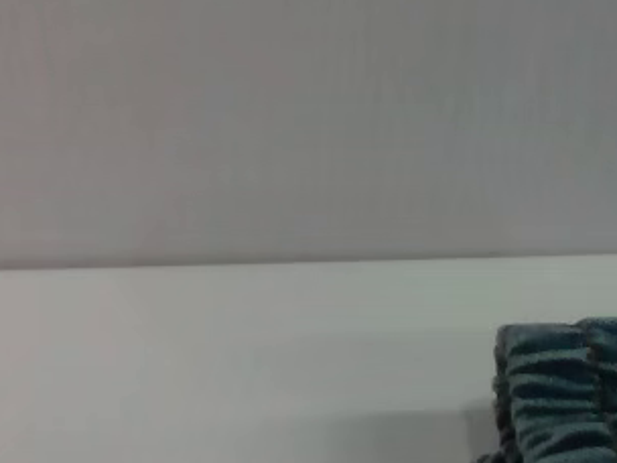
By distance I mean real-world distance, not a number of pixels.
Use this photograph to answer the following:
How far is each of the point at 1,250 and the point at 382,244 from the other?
0.10m

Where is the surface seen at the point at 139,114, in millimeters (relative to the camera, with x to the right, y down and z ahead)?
(-42, -29, 317)

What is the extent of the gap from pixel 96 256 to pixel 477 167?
10.6 cm

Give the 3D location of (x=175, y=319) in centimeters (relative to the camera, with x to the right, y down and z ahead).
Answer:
(-3.5, 2.3, 32.9)

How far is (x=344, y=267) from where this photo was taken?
1.143ft

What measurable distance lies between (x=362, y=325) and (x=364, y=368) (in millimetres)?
16

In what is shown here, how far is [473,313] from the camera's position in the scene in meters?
0.34

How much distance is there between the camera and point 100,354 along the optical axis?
1.042ft

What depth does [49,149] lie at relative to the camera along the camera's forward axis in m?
0.32

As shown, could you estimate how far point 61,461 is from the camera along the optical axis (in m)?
0.29

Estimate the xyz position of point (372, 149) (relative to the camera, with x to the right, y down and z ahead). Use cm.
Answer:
(1.7, -2.2, 32.7)

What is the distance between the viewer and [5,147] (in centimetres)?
32.1

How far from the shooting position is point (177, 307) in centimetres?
33.3

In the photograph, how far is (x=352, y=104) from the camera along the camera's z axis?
1.043ft

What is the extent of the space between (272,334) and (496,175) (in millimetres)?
74

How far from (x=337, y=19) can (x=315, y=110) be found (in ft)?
0.09

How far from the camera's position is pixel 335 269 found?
1.140 ft

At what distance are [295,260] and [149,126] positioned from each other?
0.190ft
